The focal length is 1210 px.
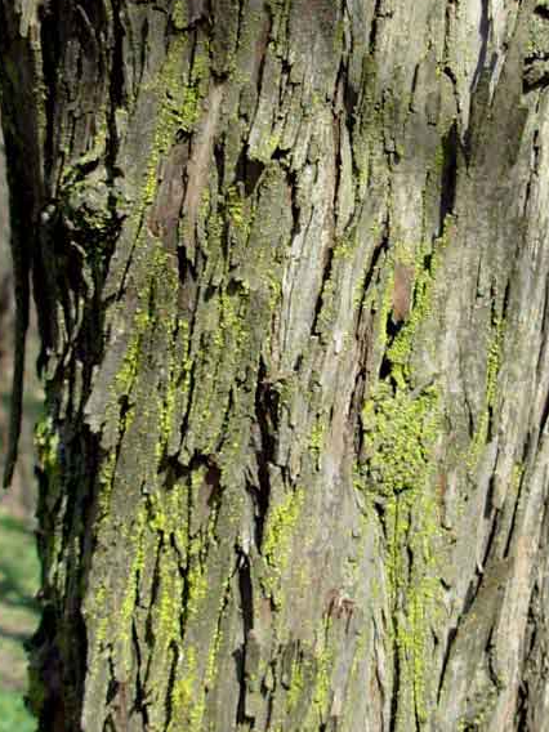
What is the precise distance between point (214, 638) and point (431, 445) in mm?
295

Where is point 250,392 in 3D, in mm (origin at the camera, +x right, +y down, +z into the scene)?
(-23, 26, 1209)

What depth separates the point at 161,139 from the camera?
3.99 ft

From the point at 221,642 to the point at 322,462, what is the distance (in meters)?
0.21

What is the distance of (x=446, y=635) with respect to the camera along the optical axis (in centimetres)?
125

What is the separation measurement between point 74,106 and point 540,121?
0.48m

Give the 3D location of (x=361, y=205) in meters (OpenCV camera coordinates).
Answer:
(0.09, -0.16, 1.19)

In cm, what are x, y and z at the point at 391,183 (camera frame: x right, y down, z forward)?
(12, -18, 120)

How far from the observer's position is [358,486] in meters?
1.21

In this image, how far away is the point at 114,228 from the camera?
1.24 m

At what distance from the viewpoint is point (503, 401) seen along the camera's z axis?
1.25 m

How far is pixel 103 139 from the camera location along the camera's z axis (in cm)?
124

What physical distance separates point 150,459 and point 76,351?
159mm

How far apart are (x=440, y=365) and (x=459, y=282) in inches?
3.4

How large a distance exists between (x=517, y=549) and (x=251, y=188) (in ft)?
1.54

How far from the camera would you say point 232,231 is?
1200 mm

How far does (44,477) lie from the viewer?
4.64ft

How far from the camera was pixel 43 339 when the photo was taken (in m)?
1.44
